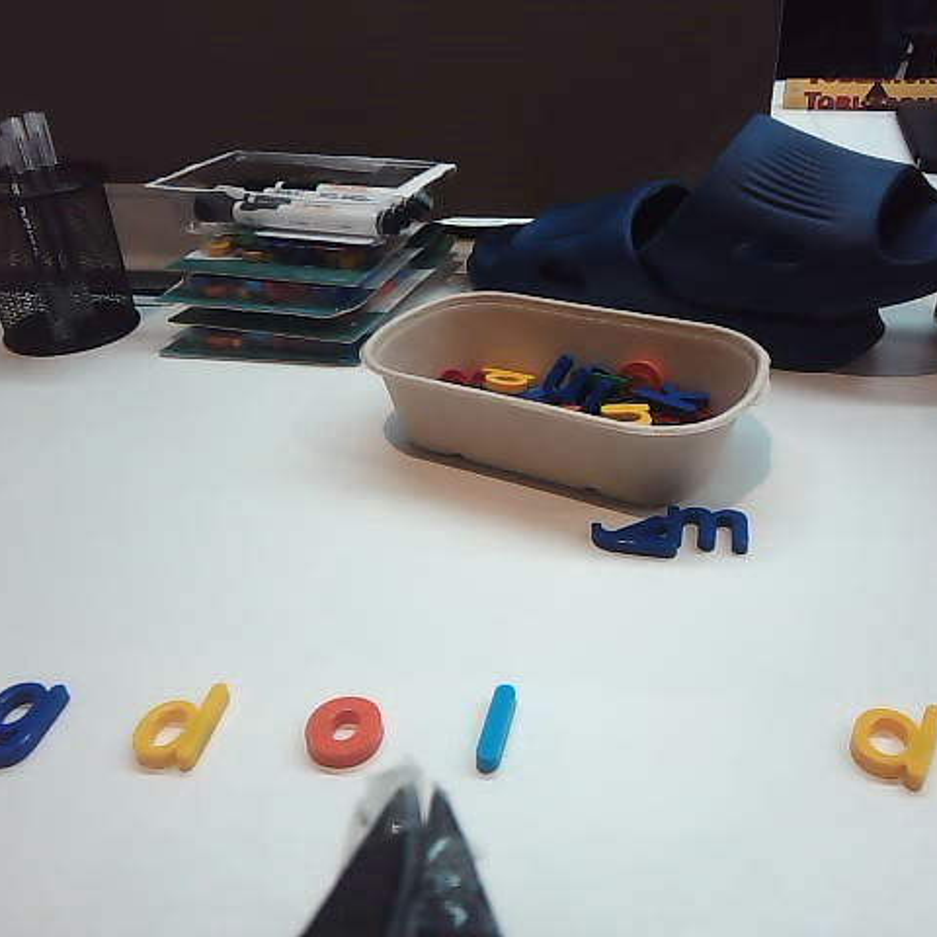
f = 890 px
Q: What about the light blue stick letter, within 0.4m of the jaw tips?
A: Yes
